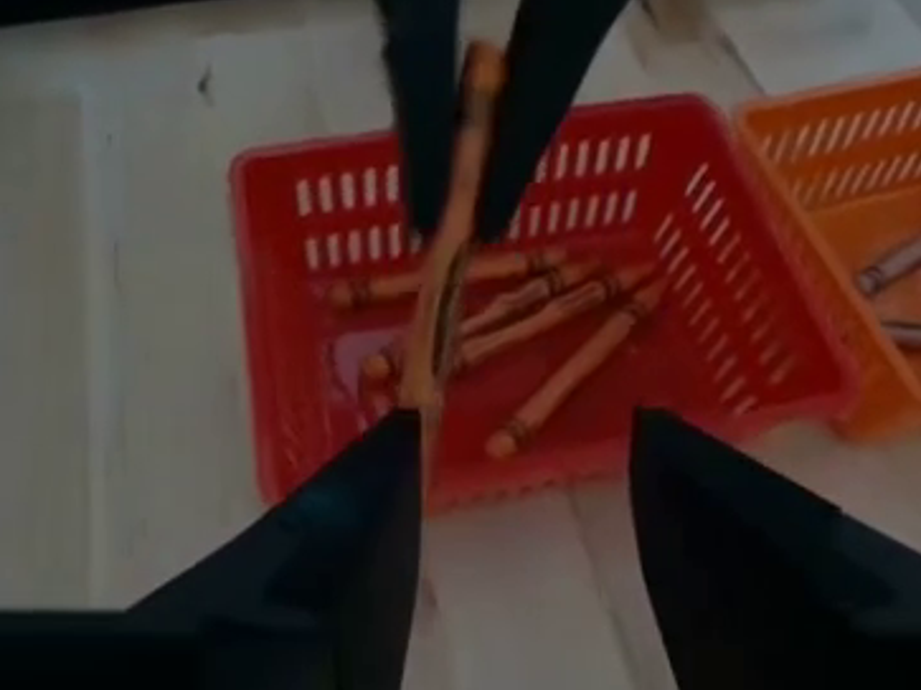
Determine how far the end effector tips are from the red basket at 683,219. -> It's 7.3in.
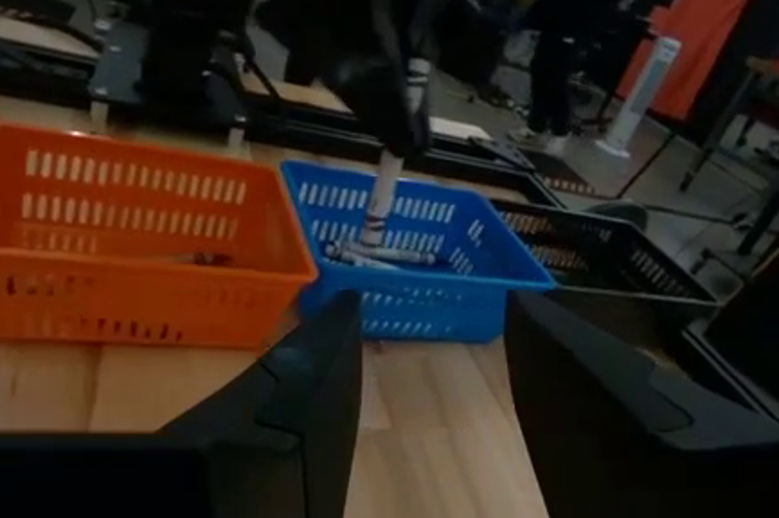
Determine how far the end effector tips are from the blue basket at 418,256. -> It's 12.3in.
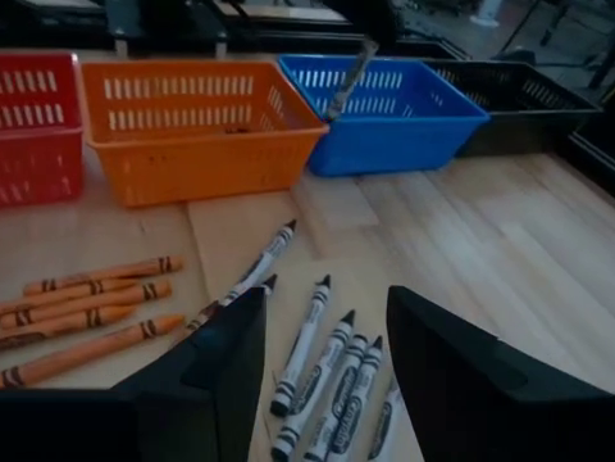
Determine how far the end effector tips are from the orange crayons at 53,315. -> It's 6.4in.
